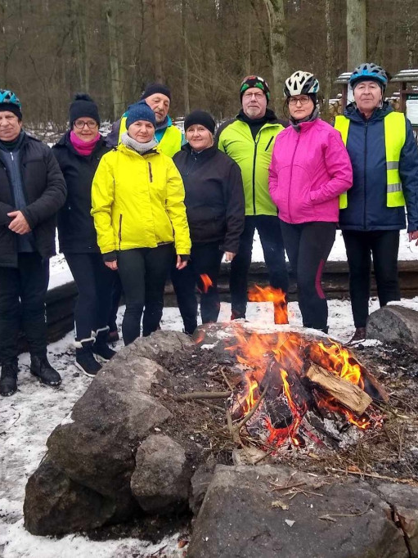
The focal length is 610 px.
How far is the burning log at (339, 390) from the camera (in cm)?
331.1
